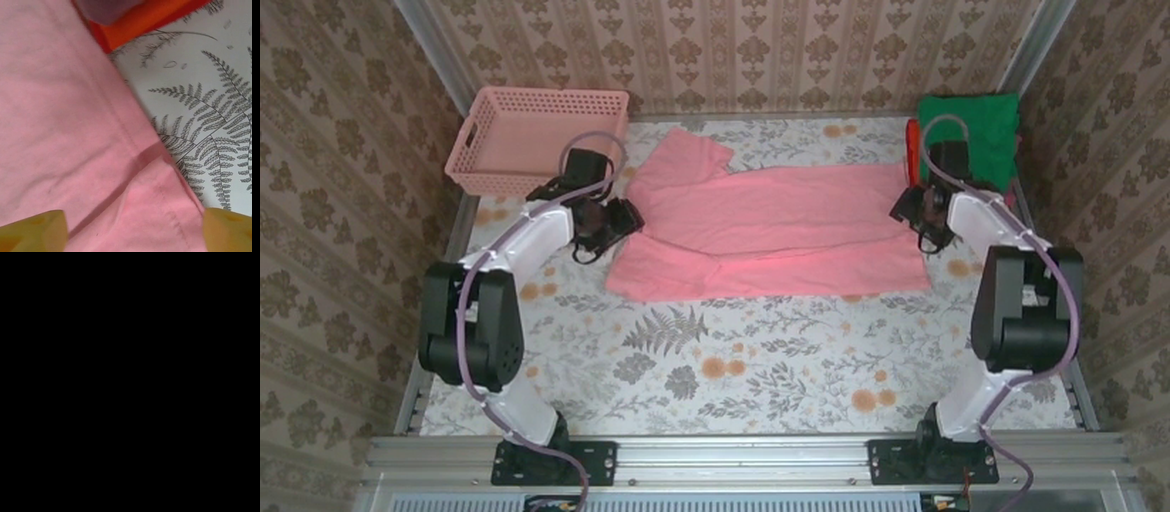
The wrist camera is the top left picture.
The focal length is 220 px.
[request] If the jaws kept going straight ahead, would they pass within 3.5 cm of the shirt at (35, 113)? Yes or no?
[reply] no
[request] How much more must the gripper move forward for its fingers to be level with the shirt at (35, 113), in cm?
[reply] 9.6
